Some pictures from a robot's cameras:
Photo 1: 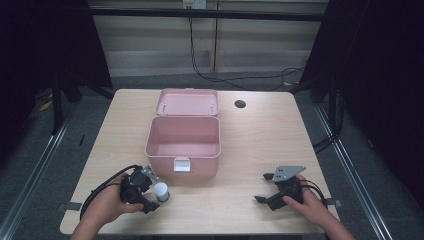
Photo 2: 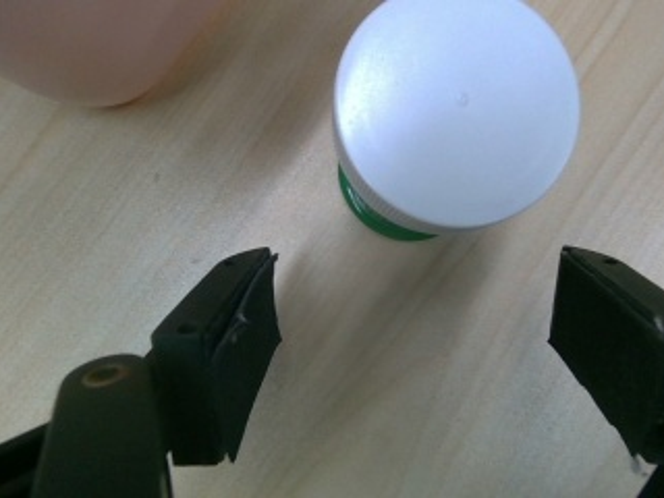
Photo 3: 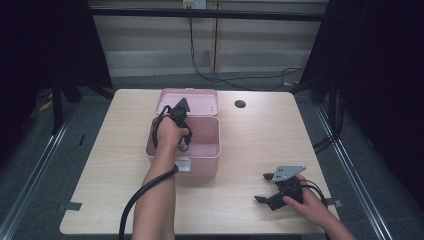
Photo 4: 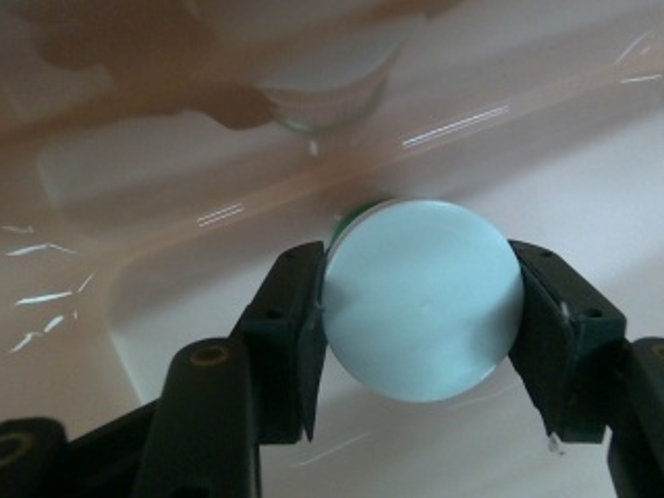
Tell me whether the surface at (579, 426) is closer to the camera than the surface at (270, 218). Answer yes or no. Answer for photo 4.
Yes

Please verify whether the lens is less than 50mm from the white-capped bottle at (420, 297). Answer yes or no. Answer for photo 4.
No

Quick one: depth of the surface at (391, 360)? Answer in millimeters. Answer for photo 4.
Maybe 88mm.

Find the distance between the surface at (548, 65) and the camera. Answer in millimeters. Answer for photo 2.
70mm from the camera.

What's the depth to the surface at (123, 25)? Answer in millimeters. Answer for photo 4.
That's 131mm.

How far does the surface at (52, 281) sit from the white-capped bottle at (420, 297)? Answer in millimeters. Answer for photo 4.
113mm

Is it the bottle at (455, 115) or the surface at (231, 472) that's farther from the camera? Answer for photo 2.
I think the surface at (231, 472).

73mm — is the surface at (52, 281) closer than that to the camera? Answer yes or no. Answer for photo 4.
No

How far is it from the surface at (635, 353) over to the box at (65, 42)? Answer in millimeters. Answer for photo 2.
They're about 117mm apart.

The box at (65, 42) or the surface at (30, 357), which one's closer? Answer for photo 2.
Closer: the box at (65, 42)

